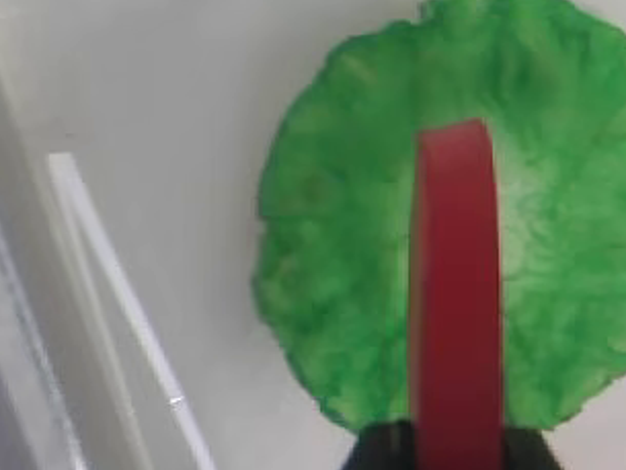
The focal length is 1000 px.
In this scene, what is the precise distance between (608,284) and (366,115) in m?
0.082

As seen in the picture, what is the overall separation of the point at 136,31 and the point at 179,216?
0.149ft

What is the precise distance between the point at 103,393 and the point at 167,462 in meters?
0.027

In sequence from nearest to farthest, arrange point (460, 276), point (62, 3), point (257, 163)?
1. point (460, 276)
2. point (62, 3)
3. point (257, 163)

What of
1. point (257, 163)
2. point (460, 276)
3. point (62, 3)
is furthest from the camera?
point (257, 163)

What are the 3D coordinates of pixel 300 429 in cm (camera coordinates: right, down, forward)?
(-0.3, 5.4, 28.0)

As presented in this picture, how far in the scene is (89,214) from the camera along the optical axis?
24.9cm

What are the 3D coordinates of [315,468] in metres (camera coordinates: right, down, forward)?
(0.001, 0.066, 0.285)

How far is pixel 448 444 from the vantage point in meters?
0.100

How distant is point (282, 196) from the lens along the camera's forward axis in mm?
237

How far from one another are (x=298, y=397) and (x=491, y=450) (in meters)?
0.180

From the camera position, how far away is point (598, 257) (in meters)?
0.259

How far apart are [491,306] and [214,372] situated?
175 millimetres

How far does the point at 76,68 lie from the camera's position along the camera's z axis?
9.38 inches

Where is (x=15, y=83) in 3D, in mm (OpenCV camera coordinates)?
(-66, -34, 237)

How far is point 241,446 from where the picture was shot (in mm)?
278

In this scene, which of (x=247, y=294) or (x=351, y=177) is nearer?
(x=351, y=177)

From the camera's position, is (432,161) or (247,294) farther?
(247,294)

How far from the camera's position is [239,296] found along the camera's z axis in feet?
0.867

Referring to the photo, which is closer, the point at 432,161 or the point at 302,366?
the point at 432,161

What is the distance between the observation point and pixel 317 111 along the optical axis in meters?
0.232

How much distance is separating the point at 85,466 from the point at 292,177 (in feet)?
0.314

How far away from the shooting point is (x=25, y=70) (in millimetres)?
236
